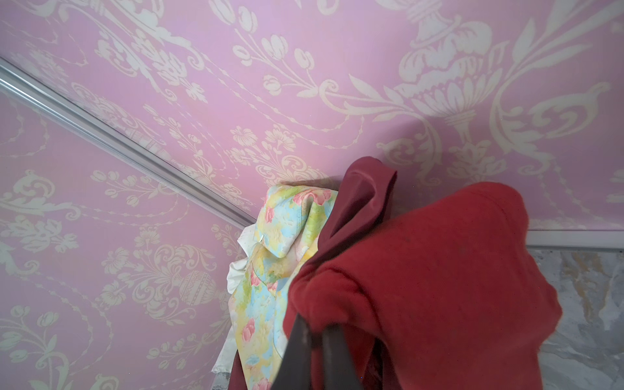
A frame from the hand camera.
Measured from the camera, the closer of the point at (395, 77) and the point at (243, 193) is the point at (395, 77).
The camera's distance to the point at (227, 39) is greater than its distance to the point at (283, 18) by 33 mm.
The 3D distance between the point at (243, 193) and the point at (283, 18) comes to 427 mm.
The point at (299, 70) is at a depth of 224 mm.
Going straight from the point at (456, 29) to the point at (299, 70) covers 135 mm.
